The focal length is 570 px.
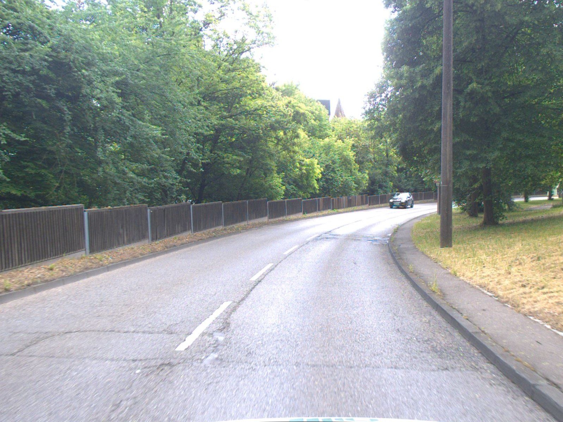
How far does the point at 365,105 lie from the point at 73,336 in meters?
17.5

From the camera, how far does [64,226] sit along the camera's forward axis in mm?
11901

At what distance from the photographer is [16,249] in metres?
10.1

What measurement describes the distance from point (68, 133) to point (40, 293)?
34.4ft

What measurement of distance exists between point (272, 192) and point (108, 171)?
69.7 ft

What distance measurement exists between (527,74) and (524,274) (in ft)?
42.0

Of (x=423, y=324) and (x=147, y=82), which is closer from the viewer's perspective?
(x=423, y=324)

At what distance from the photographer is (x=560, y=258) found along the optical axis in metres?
11.1

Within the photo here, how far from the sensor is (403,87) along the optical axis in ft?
72.2

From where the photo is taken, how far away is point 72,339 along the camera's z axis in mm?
6585

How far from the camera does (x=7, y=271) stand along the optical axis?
988cm

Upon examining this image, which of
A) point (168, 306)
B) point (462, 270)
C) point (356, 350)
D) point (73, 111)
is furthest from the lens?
point (73, 111)

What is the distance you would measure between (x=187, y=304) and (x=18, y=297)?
2.64 meters

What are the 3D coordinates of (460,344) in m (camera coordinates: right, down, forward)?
(2.10, 1.49, 6.61)

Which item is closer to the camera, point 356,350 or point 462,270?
point 356,350

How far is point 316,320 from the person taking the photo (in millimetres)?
7708

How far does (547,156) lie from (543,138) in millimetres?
716

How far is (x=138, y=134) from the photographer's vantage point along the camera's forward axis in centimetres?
1777

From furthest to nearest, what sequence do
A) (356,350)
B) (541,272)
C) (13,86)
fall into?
(13,86)
(541,272)
(356,350)

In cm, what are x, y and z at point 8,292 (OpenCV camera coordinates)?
(-428, 122, 909)

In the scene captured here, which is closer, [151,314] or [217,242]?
[151,314]

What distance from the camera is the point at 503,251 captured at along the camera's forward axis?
13.8 metres

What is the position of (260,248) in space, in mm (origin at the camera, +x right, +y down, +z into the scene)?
(-695, 1195, 18960)
